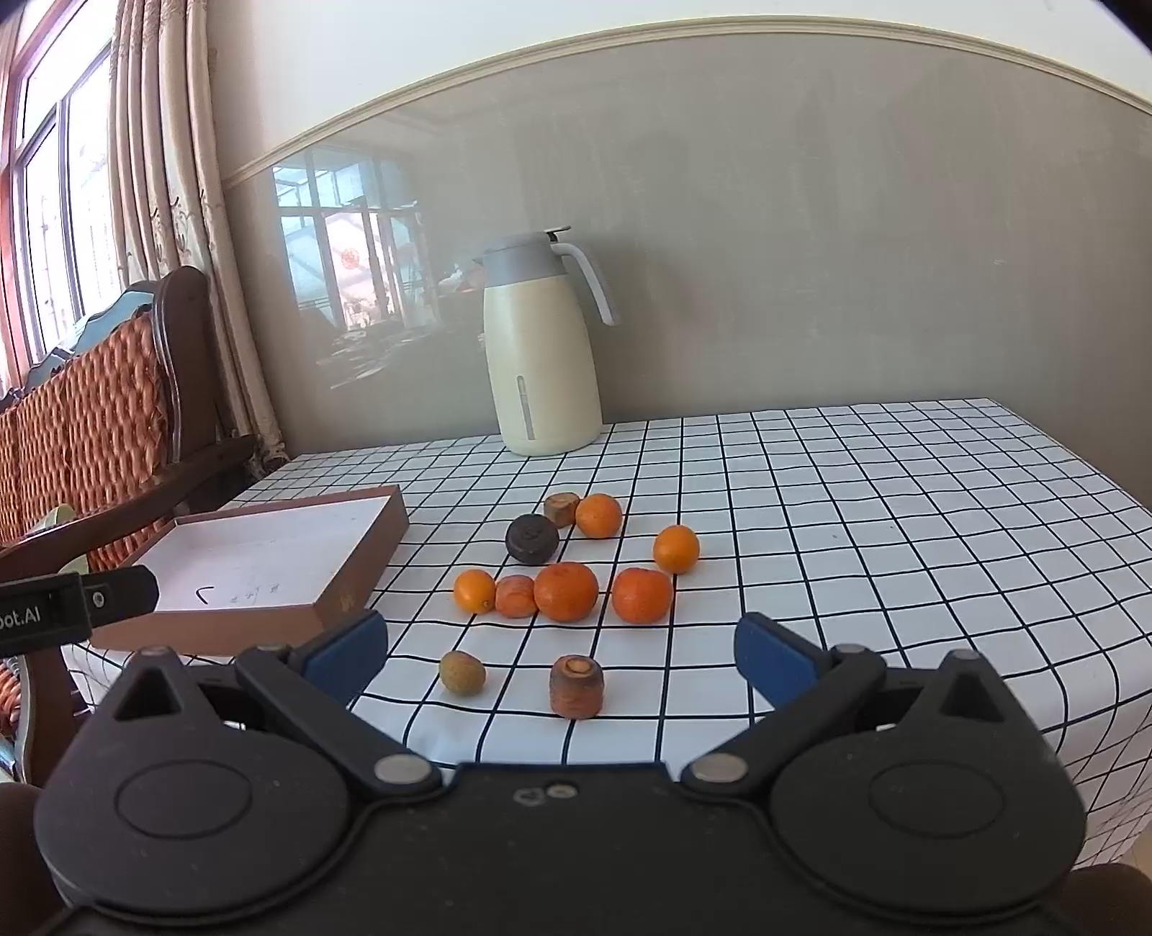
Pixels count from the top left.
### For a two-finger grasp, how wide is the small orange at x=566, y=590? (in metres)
0.042 m

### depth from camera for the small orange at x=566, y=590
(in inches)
13.5 in

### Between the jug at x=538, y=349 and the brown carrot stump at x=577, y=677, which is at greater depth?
the jug

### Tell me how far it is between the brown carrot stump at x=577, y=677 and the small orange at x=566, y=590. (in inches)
3.3 in

